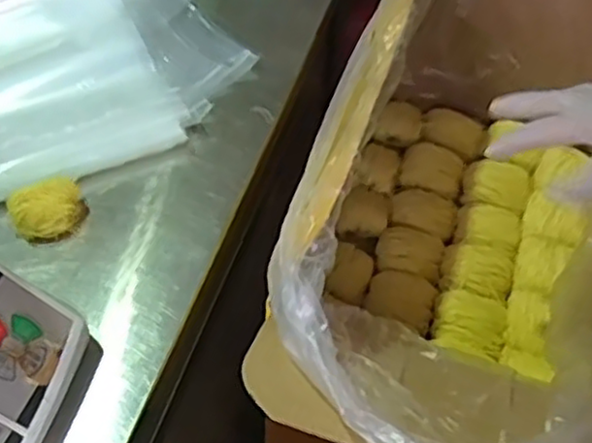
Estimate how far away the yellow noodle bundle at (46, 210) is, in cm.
63.7
